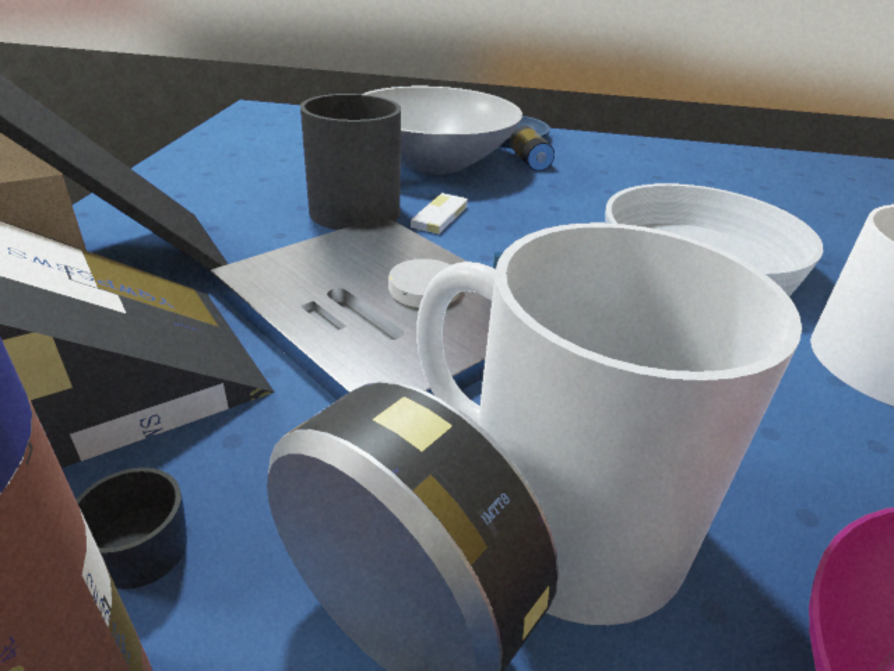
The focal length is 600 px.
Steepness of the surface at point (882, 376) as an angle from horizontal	89°
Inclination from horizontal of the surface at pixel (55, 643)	90°
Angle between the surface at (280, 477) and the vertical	0°
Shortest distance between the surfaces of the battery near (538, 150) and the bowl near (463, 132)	0.019 m
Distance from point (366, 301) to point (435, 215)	0.132 m
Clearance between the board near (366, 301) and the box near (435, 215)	0.019 m
